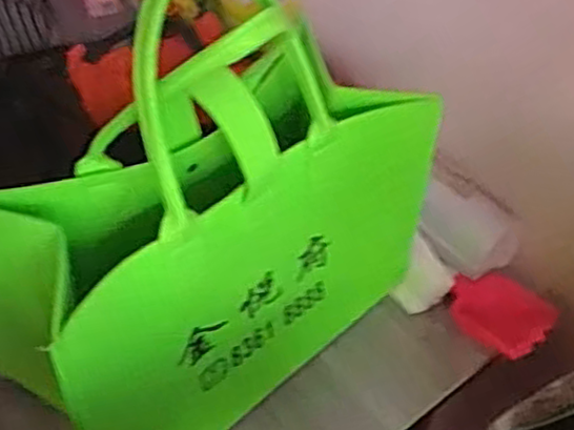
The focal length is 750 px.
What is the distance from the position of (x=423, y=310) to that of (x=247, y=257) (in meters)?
0.267

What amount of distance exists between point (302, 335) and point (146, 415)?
7.66 inches

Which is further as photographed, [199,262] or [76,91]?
[76,91]

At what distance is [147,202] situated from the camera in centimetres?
61.5

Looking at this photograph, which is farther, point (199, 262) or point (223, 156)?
point (223, 156)

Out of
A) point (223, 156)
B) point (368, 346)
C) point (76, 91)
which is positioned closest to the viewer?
point (223, 156)

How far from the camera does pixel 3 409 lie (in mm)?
773

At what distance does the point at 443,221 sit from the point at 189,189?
31.8 centimetres

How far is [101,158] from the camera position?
0.574 m

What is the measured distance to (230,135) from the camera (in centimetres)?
55.5

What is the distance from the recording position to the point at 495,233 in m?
0.805

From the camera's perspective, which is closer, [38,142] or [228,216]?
[228,216]

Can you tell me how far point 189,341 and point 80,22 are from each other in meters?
0.870

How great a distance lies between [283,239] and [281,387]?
18.1 centimetres

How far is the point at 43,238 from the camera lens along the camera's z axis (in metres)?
0.544

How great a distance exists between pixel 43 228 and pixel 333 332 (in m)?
0.333

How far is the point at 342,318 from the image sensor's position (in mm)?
774

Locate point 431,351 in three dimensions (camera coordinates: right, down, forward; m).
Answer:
(0.151, 0.143, 0.769)

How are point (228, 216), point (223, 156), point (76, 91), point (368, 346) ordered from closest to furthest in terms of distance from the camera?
point (228, 216), point (223, 156), point (368, 346), point (76, 91)

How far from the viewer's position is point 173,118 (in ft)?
1.861

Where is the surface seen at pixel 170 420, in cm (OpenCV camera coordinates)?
(-9.7, 17.2, 63.2)

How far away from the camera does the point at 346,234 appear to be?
2.351 ft

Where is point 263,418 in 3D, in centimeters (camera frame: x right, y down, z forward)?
(-2.3, 20.2, 73.6)
